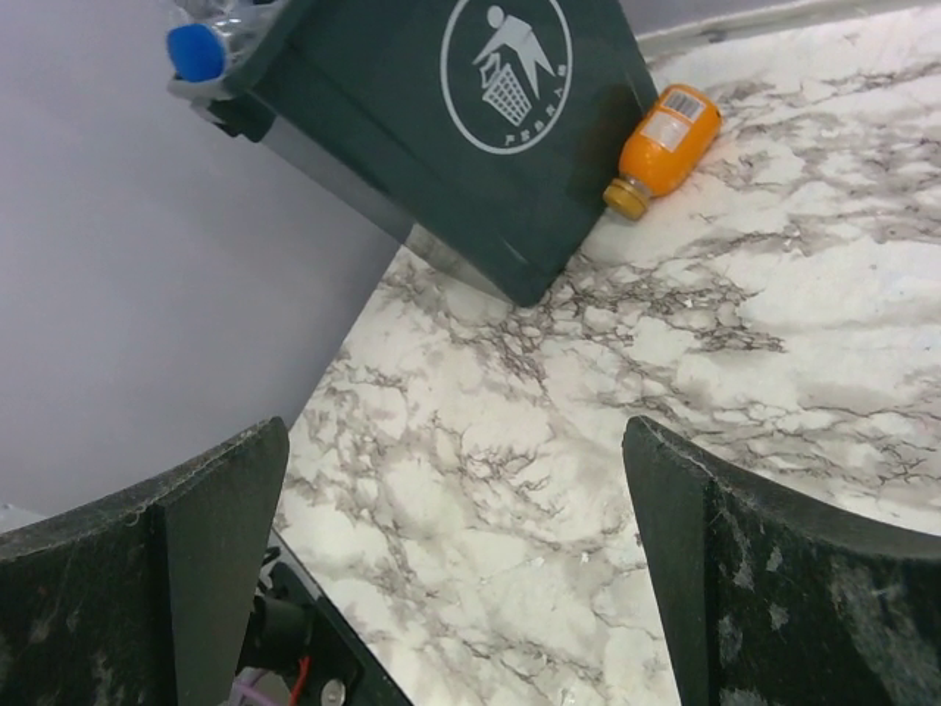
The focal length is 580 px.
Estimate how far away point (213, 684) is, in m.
0.11
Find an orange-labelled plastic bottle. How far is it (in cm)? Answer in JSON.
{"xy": [678, 131], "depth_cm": 50.8}
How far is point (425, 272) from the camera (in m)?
0.75
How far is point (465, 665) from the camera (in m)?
0.46
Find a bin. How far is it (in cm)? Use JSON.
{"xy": [485, 113], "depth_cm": 45.6}
